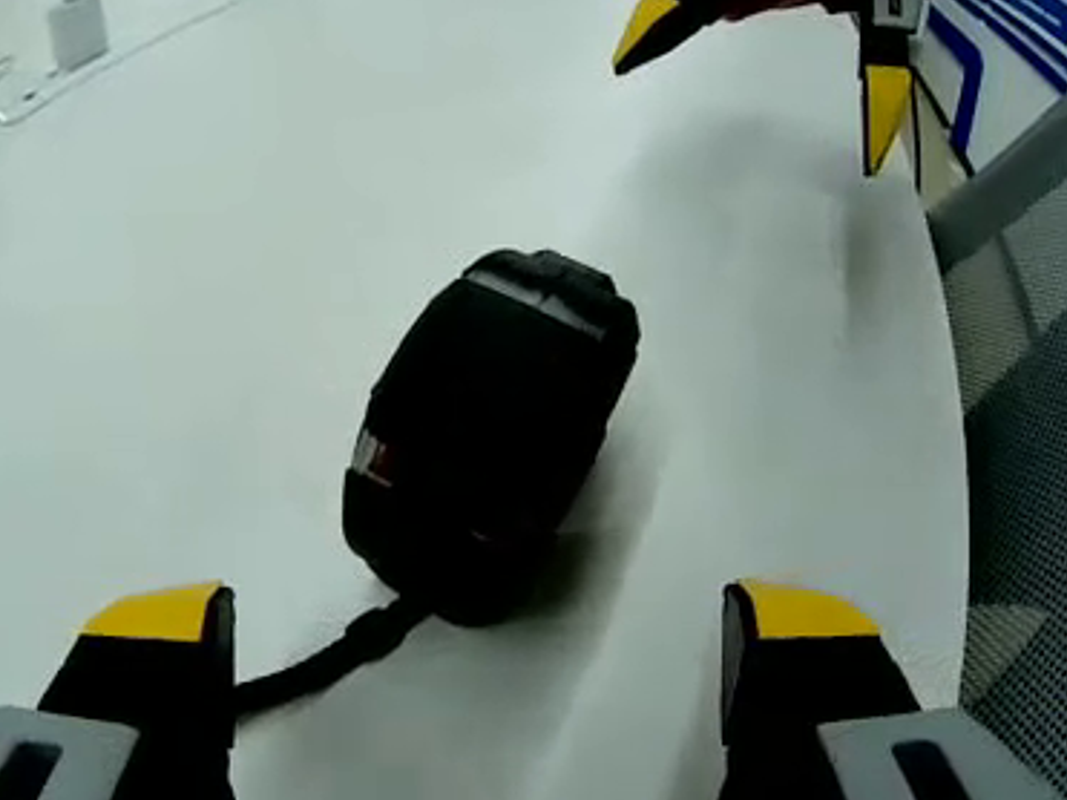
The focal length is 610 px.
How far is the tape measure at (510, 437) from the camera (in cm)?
11.9
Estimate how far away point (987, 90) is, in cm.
207.6
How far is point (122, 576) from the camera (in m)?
0.14
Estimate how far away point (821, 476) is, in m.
0.20
